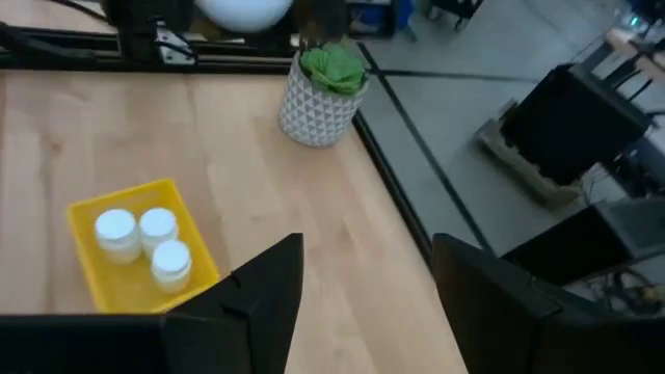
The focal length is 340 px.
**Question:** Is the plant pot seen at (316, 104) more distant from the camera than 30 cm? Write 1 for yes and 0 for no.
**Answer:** 1

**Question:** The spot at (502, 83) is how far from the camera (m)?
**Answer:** approx. 2.996 m

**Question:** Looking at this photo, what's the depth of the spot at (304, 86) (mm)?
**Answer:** approx. 514 mm

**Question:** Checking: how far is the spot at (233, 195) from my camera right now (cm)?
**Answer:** approx. 49.8 cm

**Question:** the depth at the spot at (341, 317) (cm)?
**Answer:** approx. 45.2 cm

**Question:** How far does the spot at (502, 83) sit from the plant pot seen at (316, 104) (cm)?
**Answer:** approx. 302.4 cm

